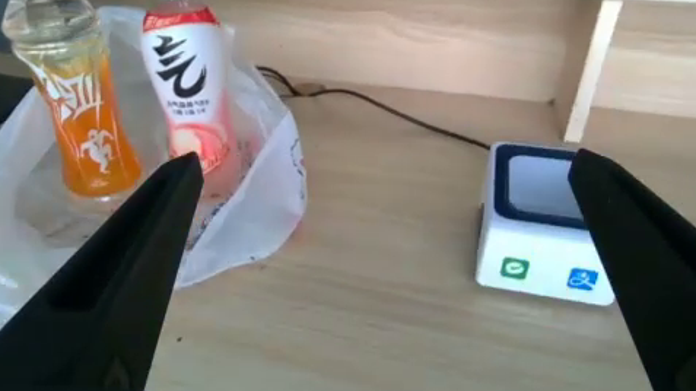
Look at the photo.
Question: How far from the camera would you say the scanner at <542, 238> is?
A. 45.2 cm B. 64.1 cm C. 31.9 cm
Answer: C

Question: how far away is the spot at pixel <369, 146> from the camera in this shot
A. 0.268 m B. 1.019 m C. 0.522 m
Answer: C

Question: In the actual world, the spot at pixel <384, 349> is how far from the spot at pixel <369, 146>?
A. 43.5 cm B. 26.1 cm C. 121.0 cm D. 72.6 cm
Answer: B

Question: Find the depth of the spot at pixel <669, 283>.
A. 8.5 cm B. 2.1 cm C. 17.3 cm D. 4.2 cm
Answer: A

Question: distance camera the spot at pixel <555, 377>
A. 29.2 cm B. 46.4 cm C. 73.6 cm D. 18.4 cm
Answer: A

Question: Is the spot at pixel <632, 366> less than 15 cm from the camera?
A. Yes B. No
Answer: B

